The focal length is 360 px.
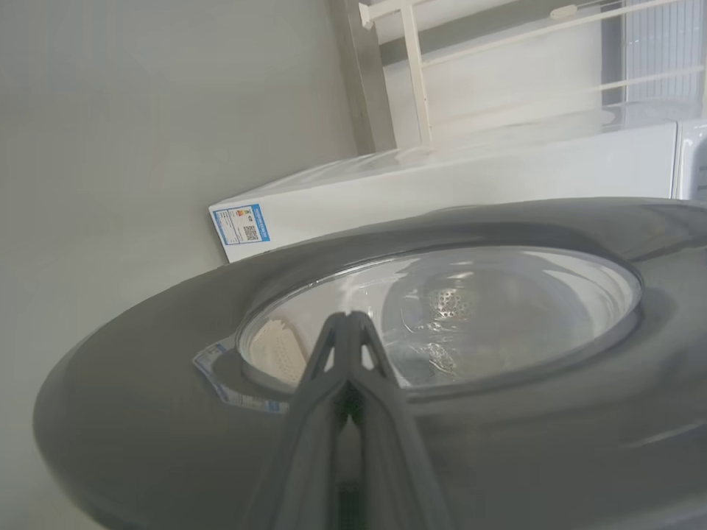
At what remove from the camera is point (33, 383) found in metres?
0.400

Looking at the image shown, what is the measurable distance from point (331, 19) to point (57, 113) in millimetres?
935

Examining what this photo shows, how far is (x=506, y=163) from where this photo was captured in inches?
17.62

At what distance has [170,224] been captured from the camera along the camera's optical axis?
59.2 centimetres

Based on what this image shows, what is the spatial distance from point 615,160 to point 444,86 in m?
1.038

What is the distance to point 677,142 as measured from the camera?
1.221 feet

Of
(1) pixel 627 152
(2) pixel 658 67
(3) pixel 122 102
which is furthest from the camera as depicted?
(2) pixel 658 67

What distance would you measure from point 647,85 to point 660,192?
1071 millimetres

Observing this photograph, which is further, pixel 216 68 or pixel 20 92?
pixel 216 68

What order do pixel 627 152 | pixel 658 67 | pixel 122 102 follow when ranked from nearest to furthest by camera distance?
pixel 627 152 < pixel 122 102 < pixel 658 67

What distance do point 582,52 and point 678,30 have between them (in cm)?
27.0

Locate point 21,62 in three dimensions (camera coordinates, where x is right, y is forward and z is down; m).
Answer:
(-0.393, 0.416, -0.240)

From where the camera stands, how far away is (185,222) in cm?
61.9

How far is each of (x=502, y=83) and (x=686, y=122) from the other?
39.92 inches

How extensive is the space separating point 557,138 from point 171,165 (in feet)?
1.890

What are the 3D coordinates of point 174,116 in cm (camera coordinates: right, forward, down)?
(-30.0, 60.8, -24.9)

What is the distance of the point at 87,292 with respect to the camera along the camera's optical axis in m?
0.468

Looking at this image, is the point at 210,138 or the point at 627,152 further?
the point at 210,138

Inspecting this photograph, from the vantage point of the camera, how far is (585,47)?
1.133 meters

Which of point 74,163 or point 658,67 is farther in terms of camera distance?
point 658,67

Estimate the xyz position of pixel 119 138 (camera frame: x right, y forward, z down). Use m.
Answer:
(-0.339, 0.523, -0.184)

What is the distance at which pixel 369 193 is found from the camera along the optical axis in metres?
0.537

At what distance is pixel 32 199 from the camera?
1.374 ft
